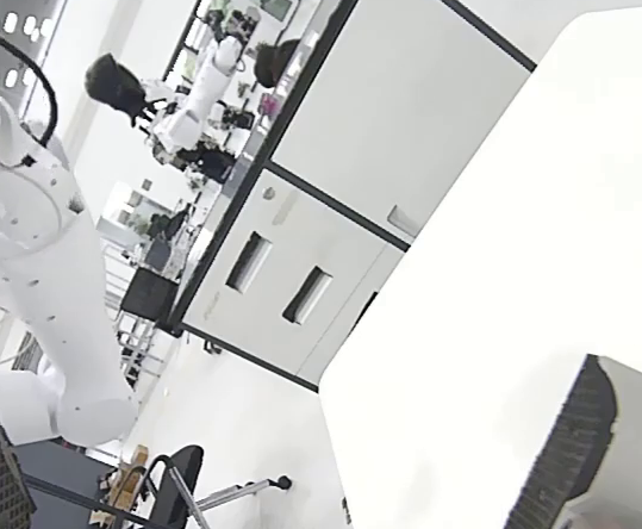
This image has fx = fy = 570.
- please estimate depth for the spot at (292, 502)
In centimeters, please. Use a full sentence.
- The range from the camera to the spot at (292, 502) is 231 centimeters.
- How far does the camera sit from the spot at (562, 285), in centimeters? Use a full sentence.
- The depth of the spot at (562, 285) is 51 centimeters.
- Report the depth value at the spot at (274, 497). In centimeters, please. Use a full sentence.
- Seen from the camera, the spot at (274, 497) lies at a depth of 247 centimeters.
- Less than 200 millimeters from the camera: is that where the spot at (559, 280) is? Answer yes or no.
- no
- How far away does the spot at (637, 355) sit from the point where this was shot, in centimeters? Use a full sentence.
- Relative to the camera, the spot at (637, 355) sits at a depth of 40 centimeters.
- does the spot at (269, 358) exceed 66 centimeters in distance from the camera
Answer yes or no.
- yes
